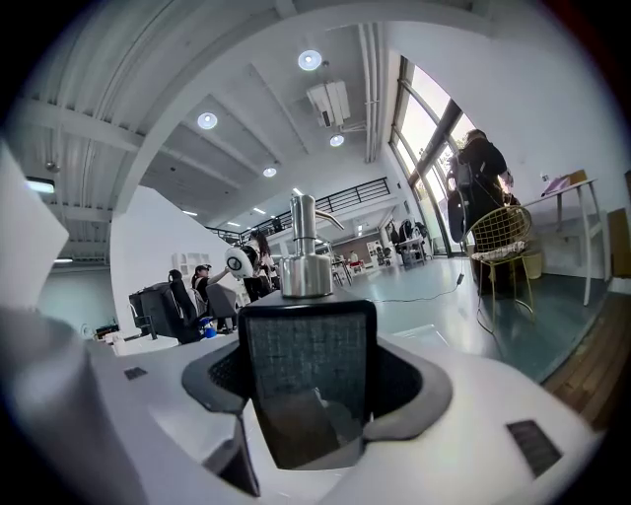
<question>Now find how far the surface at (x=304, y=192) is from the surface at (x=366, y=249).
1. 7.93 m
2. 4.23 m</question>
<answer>2</answer>
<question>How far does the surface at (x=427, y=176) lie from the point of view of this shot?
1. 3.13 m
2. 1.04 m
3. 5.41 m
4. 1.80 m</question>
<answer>1</answer>
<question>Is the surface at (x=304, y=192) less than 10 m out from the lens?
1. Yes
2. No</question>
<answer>1</answer>
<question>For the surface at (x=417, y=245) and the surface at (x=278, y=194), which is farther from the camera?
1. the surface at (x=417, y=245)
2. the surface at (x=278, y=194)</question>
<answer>2</answer>
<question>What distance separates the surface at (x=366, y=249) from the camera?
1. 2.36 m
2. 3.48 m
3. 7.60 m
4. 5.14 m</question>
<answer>3</answer>
